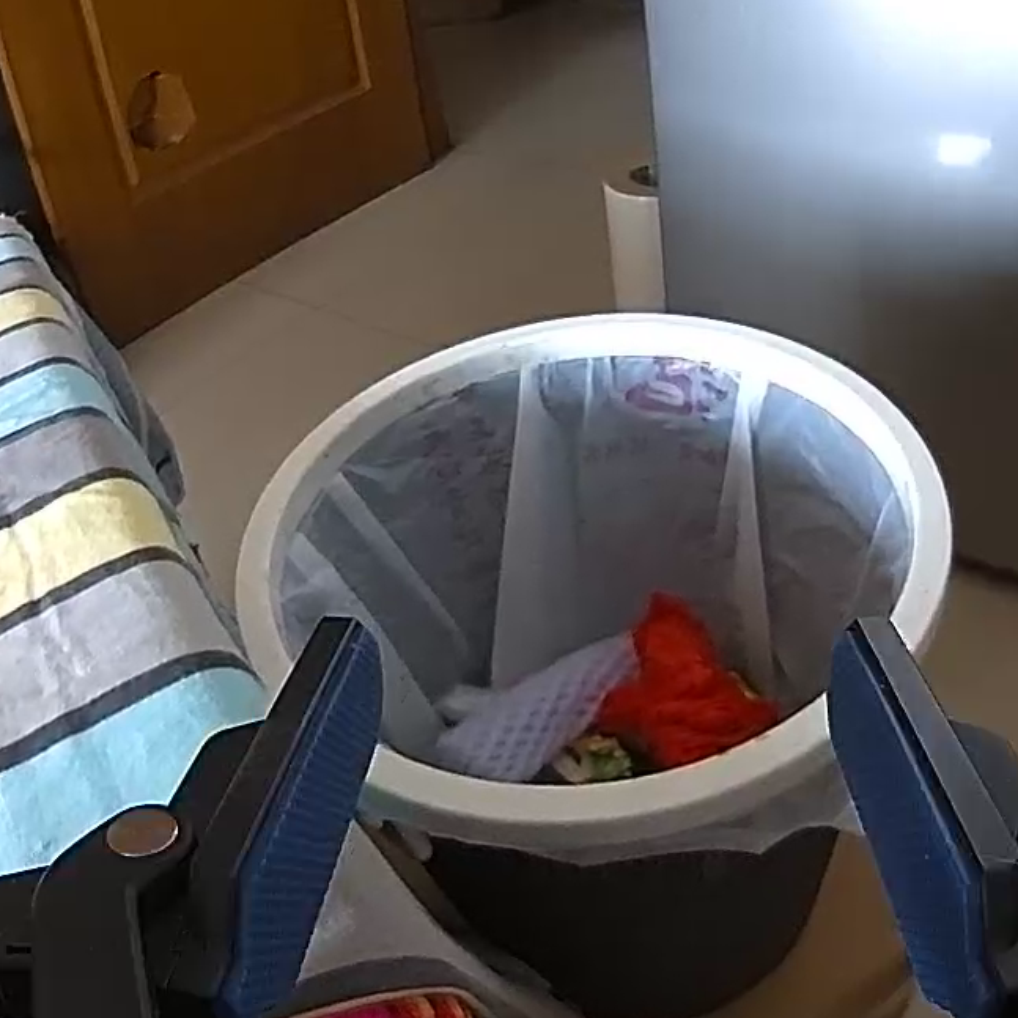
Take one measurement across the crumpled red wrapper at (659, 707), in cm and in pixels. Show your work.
True span ≈ 5.5 cm
Opposite edges: (621, 741), (721, 654)
Span in pixels = √((721 − 621)² + (741 − 654)²) = 133 px
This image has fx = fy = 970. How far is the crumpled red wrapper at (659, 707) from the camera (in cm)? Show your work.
Depth = focal length × true span / span in pixels = 970 × 5.5 / 133 = 40.1 cm
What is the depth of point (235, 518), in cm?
107.1
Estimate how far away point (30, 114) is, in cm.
118.7
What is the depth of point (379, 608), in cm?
39.4
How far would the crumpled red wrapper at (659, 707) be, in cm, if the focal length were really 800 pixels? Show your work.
Depth = focal length × true span / span in pixels = 800 × 5.5 / 133 = 33.1 cm
